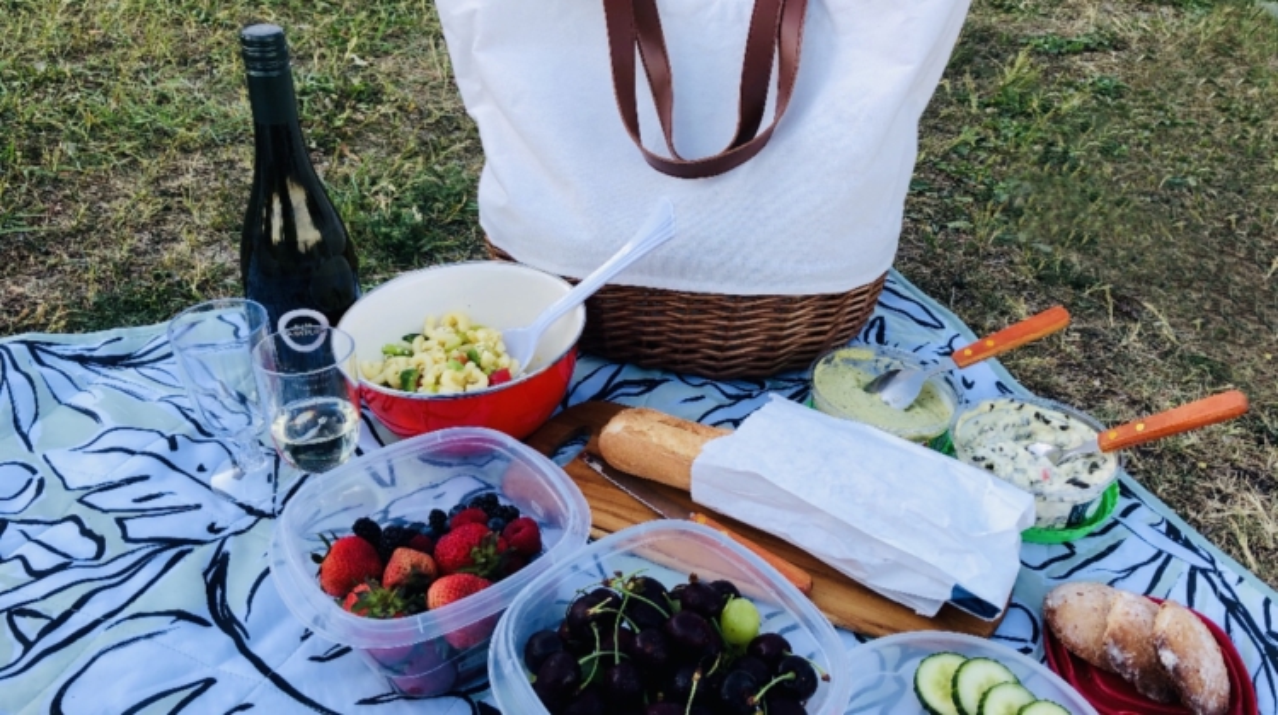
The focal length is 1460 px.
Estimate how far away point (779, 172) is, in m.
1.198
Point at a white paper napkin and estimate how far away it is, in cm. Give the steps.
Location: (869, 504)
Edge pixels: (702, 450), (1019, 559)
Span in the image = sqrt((1019 - 702)**2 + (559 - 450)**2) = 335 px
True span ~ 25.0 cm
Distance from the camera = focal length * true span / span in the image = 1460 * 25.0 / 335 = 109.0 cm
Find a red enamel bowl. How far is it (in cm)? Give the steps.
Location: (483, 308)
Edge pixels: (338, 326), (575, 348)
Span in the image = sqrt((575 - 338)**2 + (348 - 326)**2) = 238 px
True span ~ 20.4 cm
Distance from the camera = focal length * true span / span in the image = 1460 * 20.4 / 238 = 125.1 cm
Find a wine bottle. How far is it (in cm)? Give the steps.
Location: (288, 198)
Edge pixels: (258, 24), (329, 324)
Span in the image = sqrt((329 - 258)**2 + (324 - 24)**2) = 308 px
True span ~ 26.2 cm
Distance from the camera = focal length * true span / span in the image = 1460 * 26.2 / 308 = 124.2 cm
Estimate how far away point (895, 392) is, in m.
1.254
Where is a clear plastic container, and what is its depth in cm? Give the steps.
Location: (404, 503)
Edge pixels: (299, 618), (561, 472)
Span in the image = sqrt((561 - 299)**2 + (618 - 472)**2) = 300 px
True span ~ 21.5 cm
Distance from the camera = focal length * true span / span in the image = 1460 * 21.5 / 300 = 104.6 cm
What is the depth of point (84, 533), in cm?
112.9
